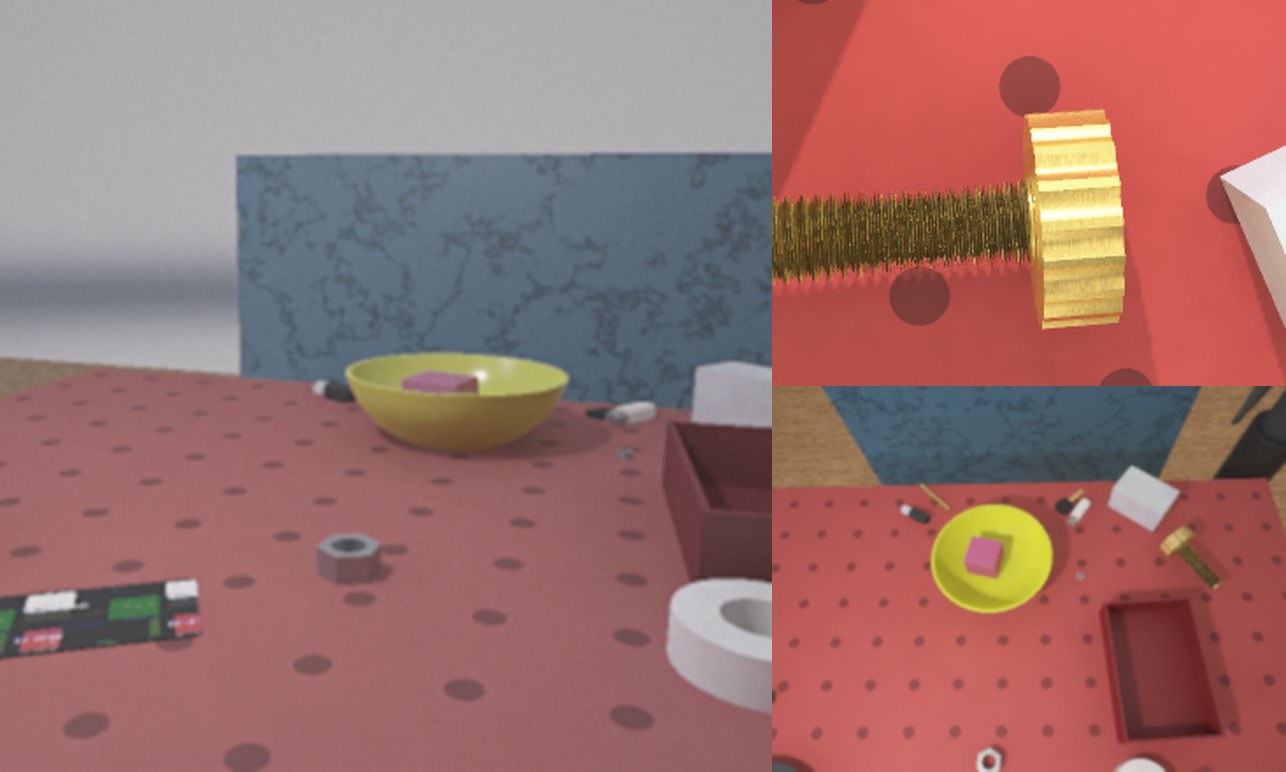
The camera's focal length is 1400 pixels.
What's the depth to the bolt @ (x=1031, y=220) (cm)?
30.3 cm
What's the depth to the spot at pixel (x=823, y=267) (cm)?
30.6 cm
What's the depth to the spot at pixel (x=1088, y=88) (cm)?
33.3 cm
